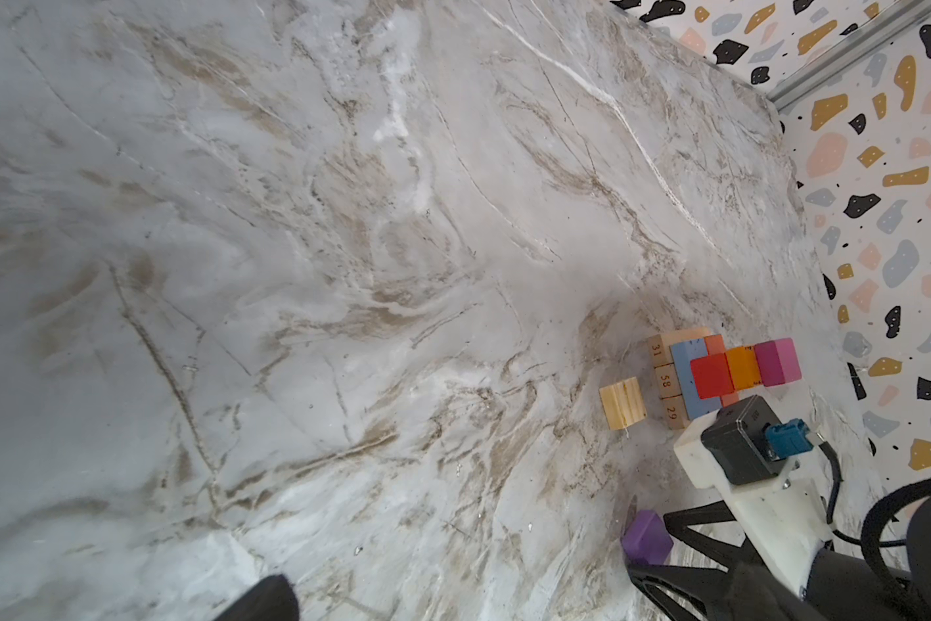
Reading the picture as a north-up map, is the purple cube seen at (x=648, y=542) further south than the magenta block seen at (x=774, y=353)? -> yes
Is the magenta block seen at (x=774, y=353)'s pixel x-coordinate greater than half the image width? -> yes
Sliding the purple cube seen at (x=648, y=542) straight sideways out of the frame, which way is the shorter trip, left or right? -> right
